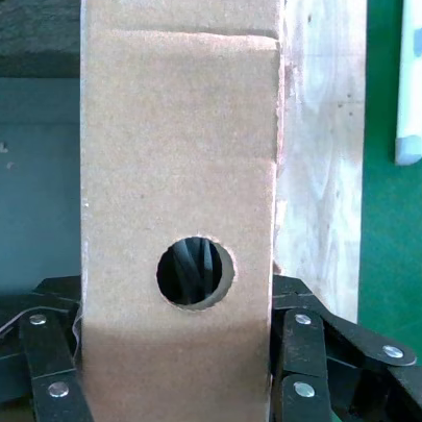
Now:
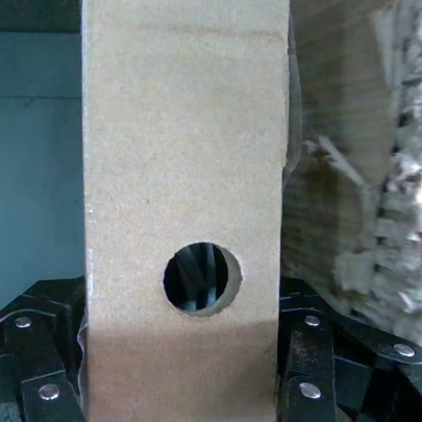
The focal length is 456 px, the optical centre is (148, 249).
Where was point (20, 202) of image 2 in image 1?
[42, 201]
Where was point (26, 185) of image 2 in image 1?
[47, 189]
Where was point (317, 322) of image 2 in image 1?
on the gripper
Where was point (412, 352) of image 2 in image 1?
on the gripper
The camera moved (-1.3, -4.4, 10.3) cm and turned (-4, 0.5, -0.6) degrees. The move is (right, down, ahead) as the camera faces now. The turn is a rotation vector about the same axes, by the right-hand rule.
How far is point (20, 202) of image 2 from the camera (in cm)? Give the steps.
Same point in image 1: (42, 201)
Lens distortion: small
With the camera's turn undone = (42, 201) rotated by (4, -0.5, 0.6) degrees = (37, 167)
Parallax in y = 167 - 202 = -35 px
Pixels from centre = 167 - 249 = -82 px
Depth = (focal length * move down - pixels from centre * move ahead) / parallax = (456 * (-4.4) - (-82) * 10.3) / (-35) = (-2006.4 - (-844.6)) / (-35) = -1161.8 / (-35) = 33.2 cm
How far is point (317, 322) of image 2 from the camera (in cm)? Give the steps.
Same point in image 1: it moves with the camera, so can't triangulate
Depth by eye: about 11.8 cm
